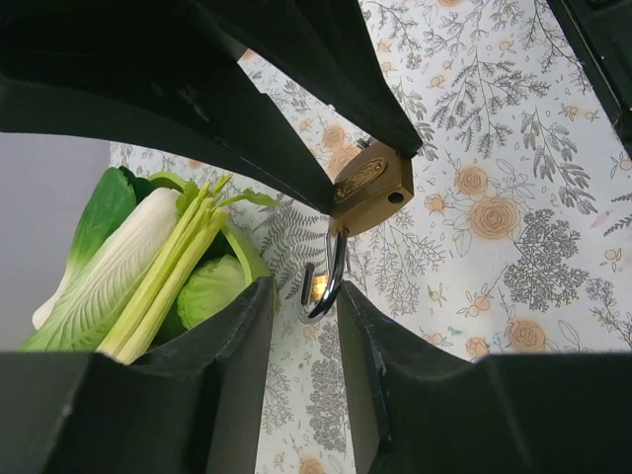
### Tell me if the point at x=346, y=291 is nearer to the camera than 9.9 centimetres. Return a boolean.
false

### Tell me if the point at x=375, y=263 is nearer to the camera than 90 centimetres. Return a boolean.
true

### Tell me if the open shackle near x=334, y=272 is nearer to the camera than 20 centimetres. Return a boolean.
true

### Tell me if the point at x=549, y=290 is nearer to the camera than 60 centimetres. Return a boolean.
true

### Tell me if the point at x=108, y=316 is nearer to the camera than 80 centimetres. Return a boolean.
true

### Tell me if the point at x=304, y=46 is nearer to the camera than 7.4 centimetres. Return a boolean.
false

